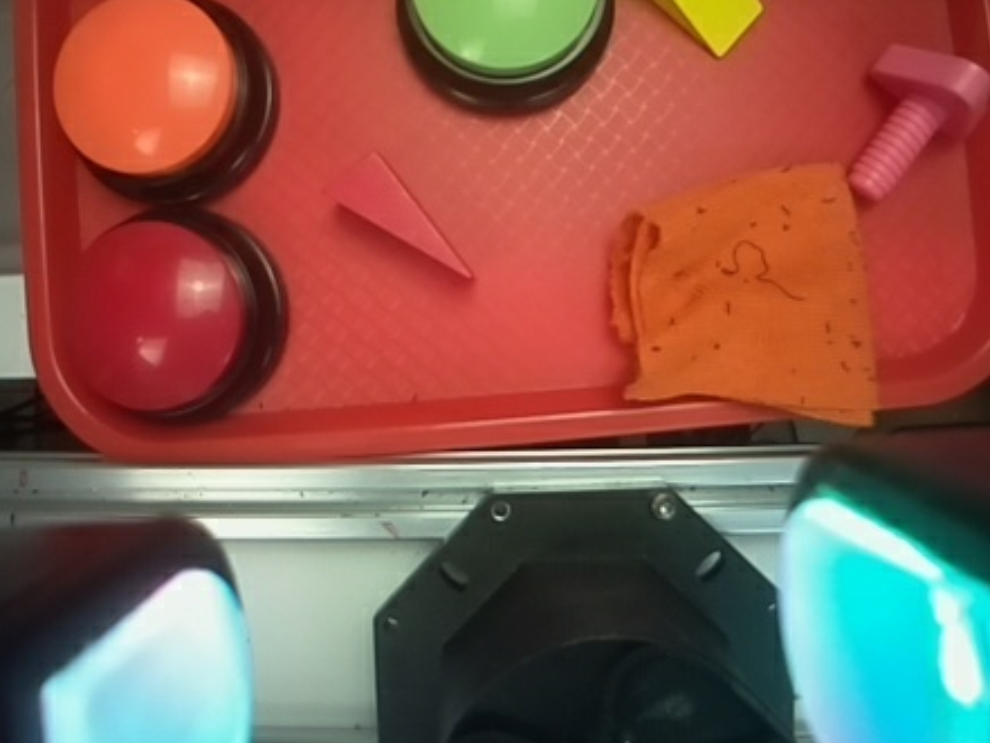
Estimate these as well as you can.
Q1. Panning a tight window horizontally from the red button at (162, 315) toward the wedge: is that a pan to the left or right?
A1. Right.

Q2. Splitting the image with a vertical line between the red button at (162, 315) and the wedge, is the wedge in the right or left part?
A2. Right.

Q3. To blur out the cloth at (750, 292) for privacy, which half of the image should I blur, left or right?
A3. Right.

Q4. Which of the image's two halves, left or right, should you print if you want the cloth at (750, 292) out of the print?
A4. Left.

